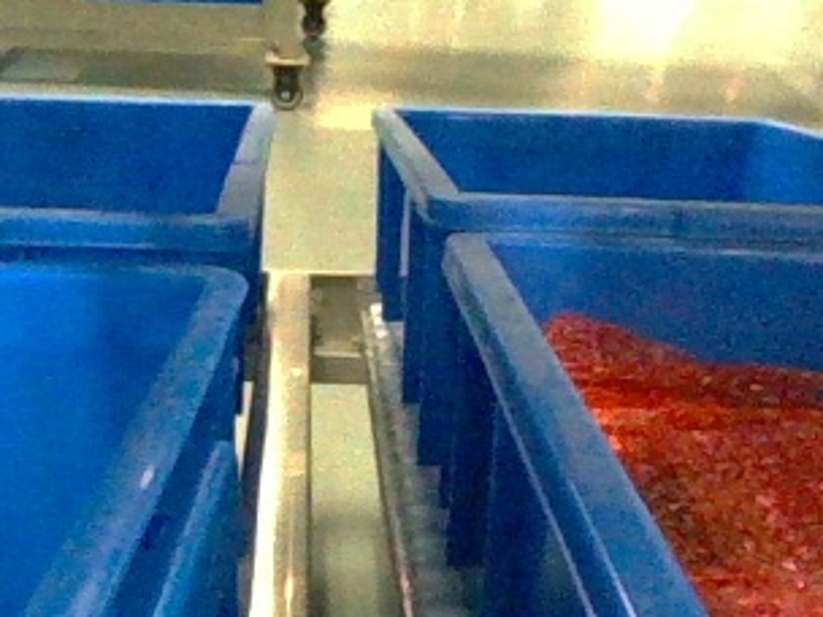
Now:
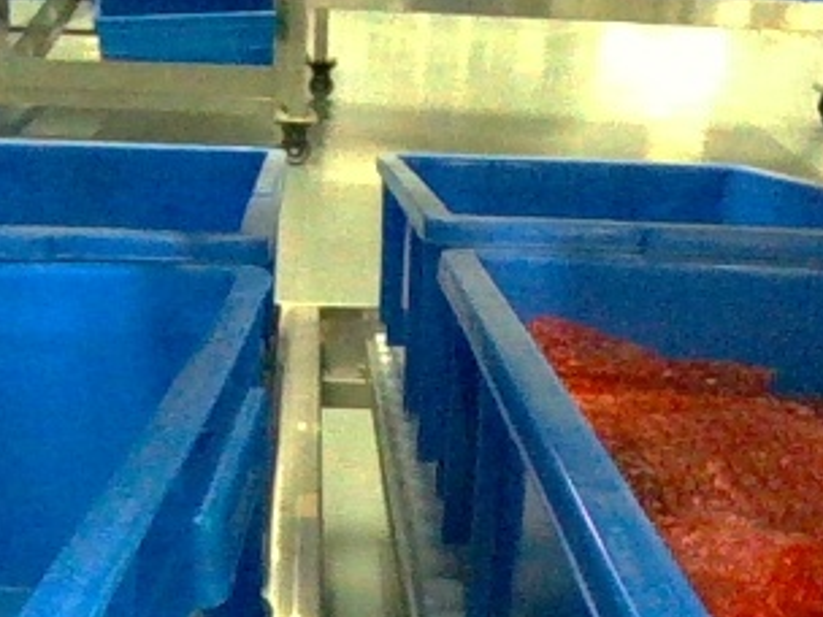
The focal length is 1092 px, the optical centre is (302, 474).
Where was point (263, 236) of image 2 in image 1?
[243, 216]
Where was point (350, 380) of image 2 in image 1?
[344, 354]
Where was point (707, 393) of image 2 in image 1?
[754, 405]
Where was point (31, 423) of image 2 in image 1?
out of view
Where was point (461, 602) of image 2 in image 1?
out of view
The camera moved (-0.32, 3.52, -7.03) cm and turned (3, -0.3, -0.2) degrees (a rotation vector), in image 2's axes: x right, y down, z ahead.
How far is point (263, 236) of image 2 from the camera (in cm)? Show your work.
Same point in image 1: (243, 216)
Lens distortion: small
Corrected for the turn = (243, 216) rotated by (-3, 0.3, 0.2) degrees = (250, 276)
Shift in y = 276 - 236 = 40 px
Pixels from centre = 276 - 474 = -198 px
Depth = (focal length * move down - pixels from centre * move ahead) / shift = (1092 * 3.52 - (-198) * (-7.03)) / 40 = (3843.84 - 1391.94) / 40 = 2451.9 / 40 = 61.3 cm
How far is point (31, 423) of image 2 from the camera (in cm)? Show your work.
Same point in image 1: out of view, so can't triangulate
Depth by eye: about 49.2 cm
